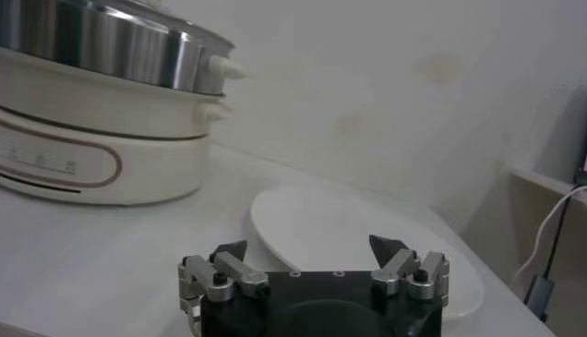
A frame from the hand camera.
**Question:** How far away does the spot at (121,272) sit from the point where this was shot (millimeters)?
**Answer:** Somewhere near 264 mm.

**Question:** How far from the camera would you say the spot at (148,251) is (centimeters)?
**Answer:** Close to 30.1 cm.

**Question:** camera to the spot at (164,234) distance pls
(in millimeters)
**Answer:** Estimated at 339 mm.

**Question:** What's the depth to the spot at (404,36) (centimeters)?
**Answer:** About 68.9 cm.

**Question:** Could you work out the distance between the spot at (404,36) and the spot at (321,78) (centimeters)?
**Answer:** Approximately 20.8 cm.

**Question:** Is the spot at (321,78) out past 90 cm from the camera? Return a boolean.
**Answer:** false

